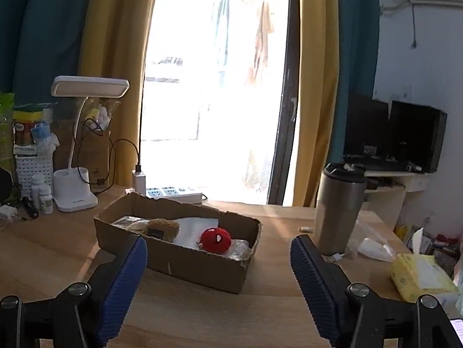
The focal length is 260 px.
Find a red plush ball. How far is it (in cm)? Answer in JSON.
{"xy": [217, 240], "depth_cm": 37.4}
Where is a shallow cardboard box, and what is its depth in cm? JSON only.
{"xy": [180, 264], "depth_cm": 34.7}
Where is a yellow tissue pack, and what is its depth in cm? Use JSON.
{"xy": [421, 274], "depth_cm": 27.2}
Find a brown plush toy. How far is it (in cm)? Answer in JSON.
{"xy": [161, 228], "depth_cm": 38.8}
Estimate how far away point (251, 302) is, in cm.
32.4
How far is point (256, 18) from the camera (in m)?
1.491
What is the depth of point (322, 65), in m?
0.981
